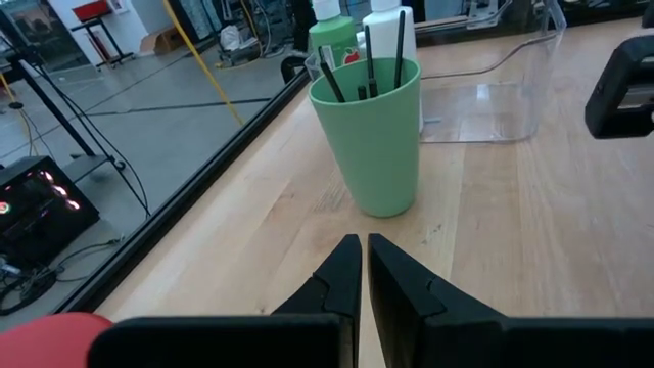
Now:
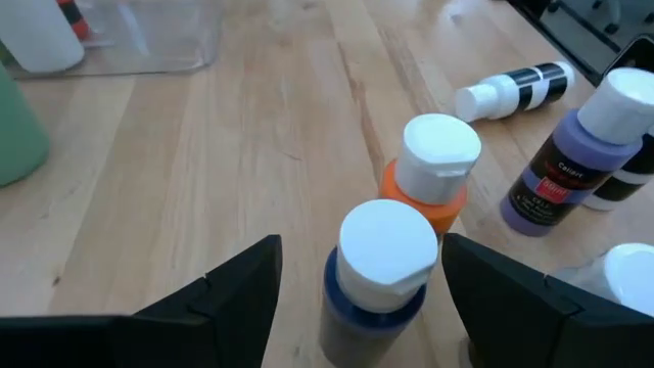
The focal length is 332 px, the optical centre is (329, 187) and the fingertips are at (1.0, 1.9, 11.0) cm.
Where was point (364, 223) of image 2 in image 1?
out of view
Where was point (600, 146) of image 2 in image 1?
out of view
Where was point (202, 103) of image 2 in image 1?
[534, 168]
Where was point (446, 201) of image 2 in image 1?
out of view
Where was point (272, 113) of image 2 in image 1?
[615, 183]
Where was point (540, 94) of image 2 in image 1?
out of view
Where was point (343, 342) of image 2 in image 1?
out of view
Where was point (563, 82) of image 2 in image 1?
out of view
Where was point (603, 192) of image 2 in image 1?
out of view
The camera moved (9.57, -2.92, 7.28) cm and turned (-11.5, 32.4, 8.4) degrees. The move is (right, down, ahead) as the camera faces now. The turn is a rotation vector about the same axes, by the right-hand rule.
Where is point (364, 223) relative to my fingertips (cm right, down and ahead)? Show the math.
Same point in image 1: out of view, so can't triangulate
Depth by eye: about 9.2 cm
Right of the camera = (x - centre x) * depth / focal length = (364 - 329) * 9.2 / 332 = 1.0 cm
Down from the camera = (y - centre y) * depth / focal length = (223 - 187) * 9.2 / 332 = 1.0 cm
From the fingertips = (right, down, depth) - fingertips = (1.0, 1.0, 9.2) - (1.0, 1.9, 11.0) = (0.0, -0.9, -1.8) cm
Would the fingertips close on that exact spot? maybe
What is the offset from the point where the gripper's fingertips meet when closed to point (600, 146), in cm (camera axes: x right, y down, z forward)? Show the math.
Same point in image 1: out of view, so can't triangulate
Depth by eye: about 15.1 cm
Right of the camera: about 12.5 cm
Down from the camera: about -1.9 cm
From the fingertips = (right, down, depth) - fingertips = (12.5, -1.9, 15.1) - (1.0, 1.9, 11.0) = (11.5, -3.8, 4.1) cm
Would the fingertips close on that exact spot? no
